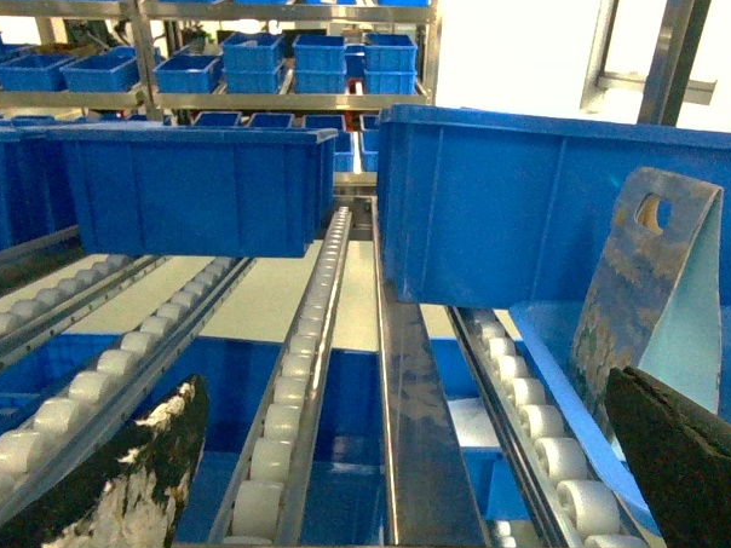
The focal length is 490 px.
**distance from the spot at pixel column 523, row 324 to the spot at pixel column 505, row 287? Give it in cm.**
5.7

**What's the camera depth reading for the spot at pixel column 479, row 520? Give it in cm.**
22.9

**Could you figure out which of the spot at pixel column 15, row 312 and the spot at pixel column 571, row 133 is farther away?**
spot at pixel column 15, row 312

**Guess how far the spot at pixel column 285, row 166 is from the lens. Give it in cm.**
63.5

**What's the camera's distance to the spot at pixel column 632, row 538? Give it in cm.**
21.0

**If you measured straight from the spot at pixel column 571, row 133 to the spot at pixel column 15, row 312 with a ruler, what would you get? Give it in cm.**
53.5

